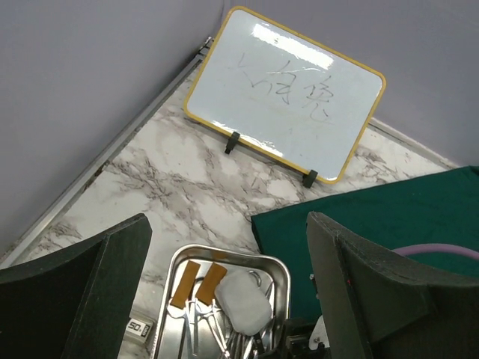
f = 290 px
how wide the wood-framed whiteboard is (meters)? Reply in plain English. Maybe 0.296 metres.
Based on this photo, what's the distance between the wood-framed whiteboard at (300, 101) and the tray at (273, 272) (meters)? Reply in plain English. They're about 0.285 metres apart.
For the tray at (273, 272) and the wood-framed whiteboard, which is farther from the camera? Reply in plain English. I think the wood-framed whiteboard.
